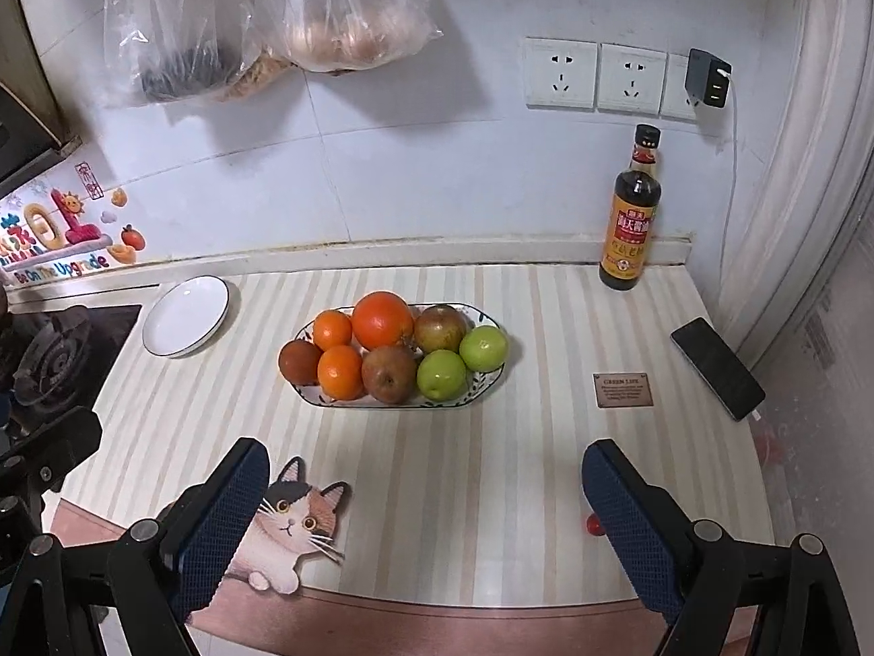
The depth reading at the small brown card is 47.0 cm.
